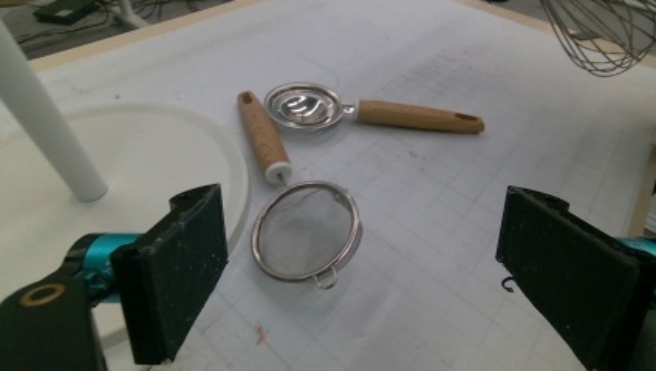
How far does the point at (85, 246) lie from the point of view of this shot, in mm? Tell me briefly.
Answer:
The range from the camera to the point at (85, 246) is 72 mm.
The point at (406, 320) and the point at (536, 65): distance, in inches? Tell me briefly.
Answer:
The 3D distance between the point at (406, 320) and the point at (536, 65) comes to 15.6 in.
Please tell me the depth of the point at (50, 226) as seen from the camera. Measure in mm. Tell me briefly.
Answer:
The point at (50, 226) is at a depth of 205 mm.
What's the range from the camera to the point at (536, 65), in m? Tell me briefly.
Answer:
The camera sees the point at (536, 65) at a depth of 0.426 m.
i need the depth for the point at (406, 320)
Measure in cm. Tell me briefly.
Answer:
The point at (406, 320) has a depth from the camera of 19.3 cm.
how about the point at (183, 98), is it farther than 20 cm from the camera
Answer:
yep
